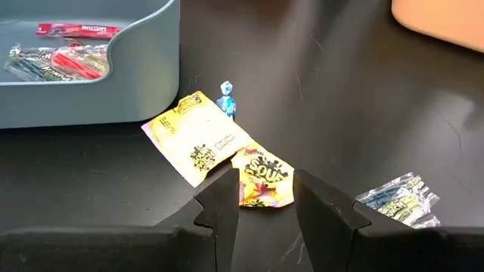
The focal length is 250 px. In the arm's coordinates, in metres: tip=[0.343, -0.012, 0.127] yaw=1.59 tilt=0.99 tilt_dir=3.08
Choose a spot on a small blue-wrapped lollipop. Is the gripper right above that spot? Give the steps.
Small blue-wrapped lollipop: at (226, 102)
Where the gripper would land: (239, 244)
Offset right in the image ≈ -0.018 m
Offset up in the image ≈ 0.133 m
Image right, in the arm's axes = (cos(yaw), sin(yaw)) = (cos(1.59), sin(1.59)) = (-0.019, 1.000)
Image up, in the arm's axes = (-sin(yaw), cos(yaw)) = (-1.000, -0.019)
Move = offset right * image right + offset up * image up = -0.018 * (-0.019, 1.000) + 0.133 * (-1.000, -0.019) = (-0.133, -0.021) m
Goal = tip + move = (0.343, -0.012) + (-0.133, -0.021) = (0.210, -0.033) m
Length of the move = sqrt((-0.133)^2 + (-0.021)^2) = 0.135 m
Lined up (within 0.02 m)? 0.135 >= 0.02, so no
